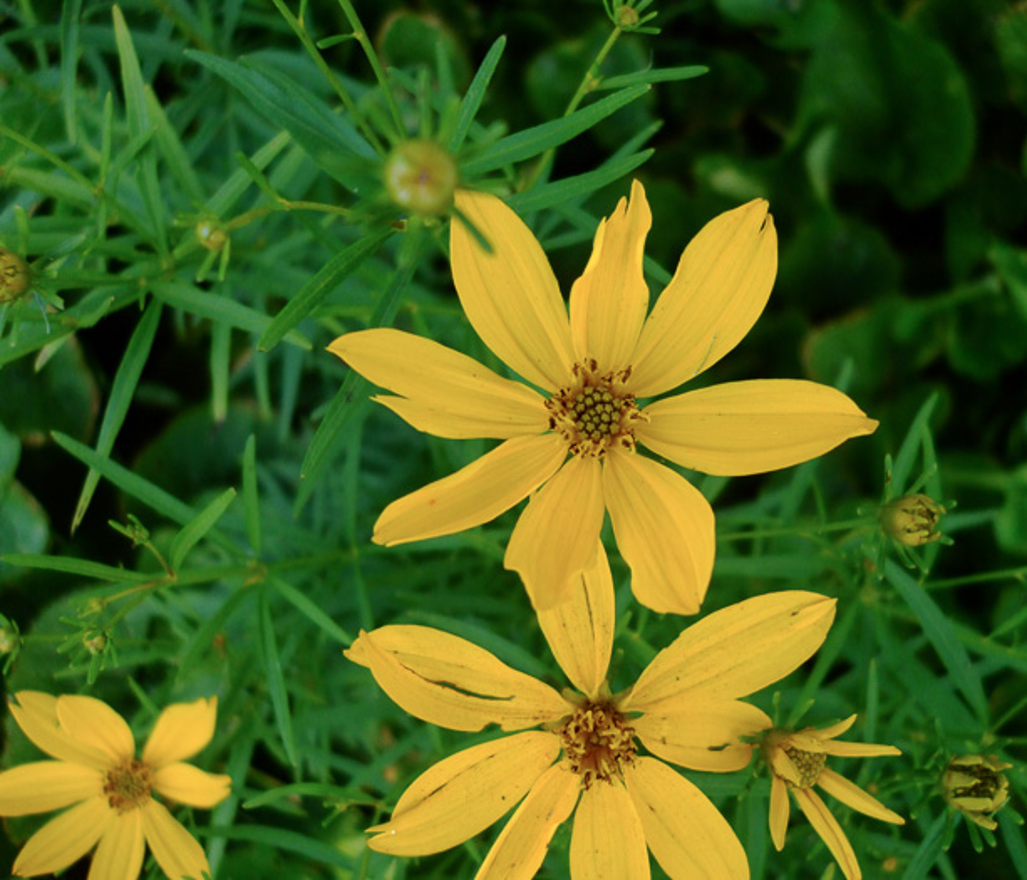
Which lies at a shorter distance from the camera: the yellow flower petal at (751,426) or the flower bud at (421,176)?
flower bud

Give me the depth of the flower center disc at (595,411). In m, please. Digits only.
0.14

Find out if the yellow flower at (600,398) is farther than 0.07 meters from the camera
yes

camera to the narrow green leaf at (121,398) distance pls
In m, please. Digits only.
0.15

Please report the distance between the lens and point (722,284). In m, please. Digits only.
0.14

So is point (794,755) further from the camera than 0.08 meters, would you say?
yes

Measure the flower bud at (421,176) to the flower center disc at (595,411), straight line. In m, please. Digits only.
0.04

